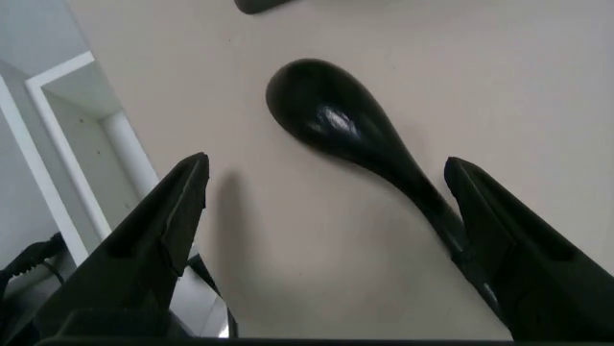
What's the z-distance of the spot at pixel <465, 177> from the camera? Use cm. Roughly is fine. 11 centimetres
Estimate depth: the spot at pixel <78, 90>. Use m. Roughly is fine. 0.48 metres
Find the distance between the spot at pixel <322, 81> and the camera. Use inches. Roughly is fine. 6 inches
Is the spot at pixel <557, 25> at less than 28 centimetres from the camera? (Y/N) Y
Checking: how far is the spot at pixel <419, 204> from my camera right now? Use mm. 141 millimetres
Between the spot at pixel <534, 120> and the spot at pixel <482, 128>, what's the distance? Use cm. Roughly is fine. 3 centimetres
